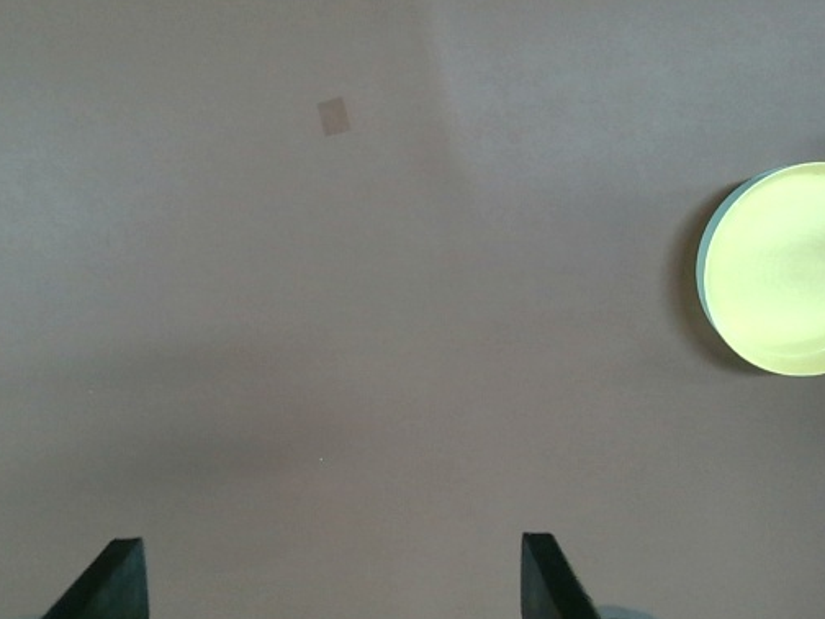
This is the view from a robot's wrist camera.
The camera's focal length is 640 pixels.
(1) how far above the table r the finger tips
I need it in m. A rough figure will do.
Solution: 0.43 metres
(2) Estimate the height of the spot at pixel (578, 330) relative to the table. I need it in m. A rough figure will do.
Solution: 0.00 metres
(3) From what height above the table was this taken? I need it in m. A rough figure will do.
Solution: 0.58 metres
